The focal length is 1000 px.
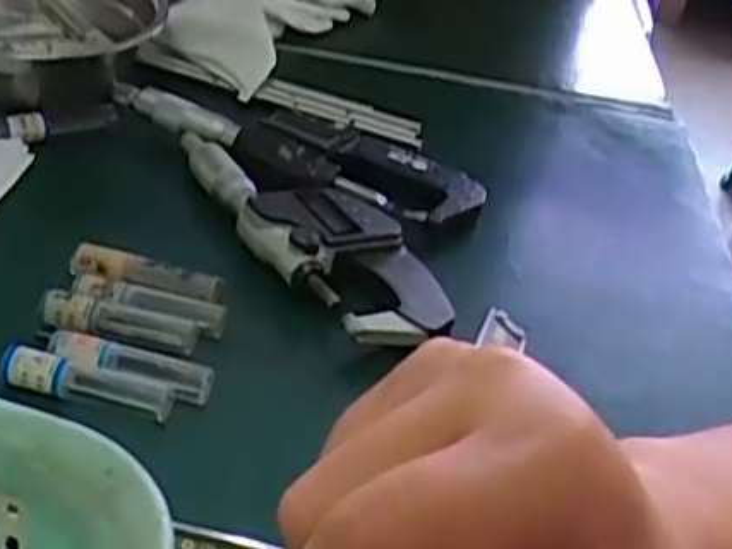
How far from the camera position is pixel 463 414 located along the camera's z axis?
17.8 centimetres

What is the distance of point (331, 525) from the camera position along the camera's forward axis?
163 millimetres

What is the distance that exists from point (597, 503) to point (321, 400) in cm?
19.9

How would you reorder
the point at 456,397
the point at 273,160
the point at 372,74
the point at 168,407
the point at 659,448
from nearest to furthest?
1. the point at 456,397
2. the point at 659,448
3. the point at 168,407
4. the point at 273,160
5. the point at 372,74

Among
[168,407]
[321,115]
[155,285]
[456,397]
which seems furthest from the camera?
[321,115]

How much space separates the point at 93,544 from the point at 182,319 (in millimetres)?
162

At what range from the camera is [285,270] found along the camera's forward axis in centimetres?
38.8

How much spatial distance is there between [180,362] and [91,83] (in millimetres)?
178

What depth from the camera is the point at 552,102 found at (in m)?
0.57

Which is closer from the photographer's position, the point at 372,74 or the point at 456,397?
the point at 456,397

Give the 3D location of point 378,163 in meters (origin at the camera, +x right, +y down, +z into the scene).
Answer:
(0.005, -0.051, 0.458)

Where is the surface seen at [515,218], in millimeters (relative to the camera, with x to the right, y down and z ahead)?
(68, -26, 459)

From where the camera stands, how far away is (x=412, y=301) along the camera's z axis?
38.3 centimetres

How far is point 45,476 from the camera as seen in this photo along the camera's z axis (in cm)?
21.2

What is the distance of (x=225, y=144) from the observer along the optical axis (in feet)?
1.46

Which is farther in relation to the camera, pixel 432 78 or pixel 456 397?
pixel 432 78

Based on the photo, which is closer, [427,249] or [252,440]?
[252,440]

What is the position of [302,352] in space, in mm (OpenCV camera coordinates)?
(-24, 29, 375)

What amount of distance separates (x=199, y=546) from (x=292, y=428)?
73mm

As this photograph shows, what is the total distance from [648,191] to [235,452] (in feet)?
0.83

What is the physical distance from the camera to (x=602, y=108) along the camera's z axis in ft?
1.87

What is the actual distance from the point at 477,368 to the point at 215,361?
0.19 metres

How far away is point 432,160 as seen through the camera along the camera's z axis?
1.543ft
